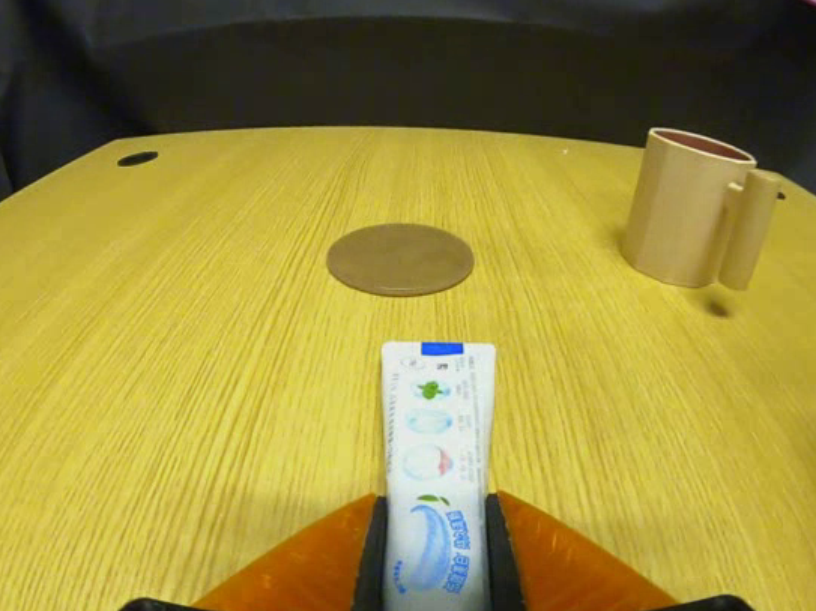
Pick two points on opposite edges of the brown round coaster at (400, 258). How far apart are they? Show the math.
Physical size ≈ 9.1 cm
Edge pixels: (326, 259), (474, 259)
Apparent size = 474 - 326 = 148 px
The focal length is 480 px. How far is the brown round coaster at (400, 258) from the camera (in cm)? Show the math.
Distance from the camera = focal length · physical size / apparent size = 480 · 9.1 / 148 = 29.5 cm
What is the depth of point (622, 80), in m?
0.55
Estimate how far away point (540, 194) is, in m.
0.41
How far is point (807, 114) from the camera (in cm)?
53.3
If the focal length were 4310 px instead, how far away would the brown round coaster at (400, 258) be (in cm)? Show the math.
Distance from the camera = focal length · physical size / apparent size = 4310 · 9.1 / 148 = 265.0 cm
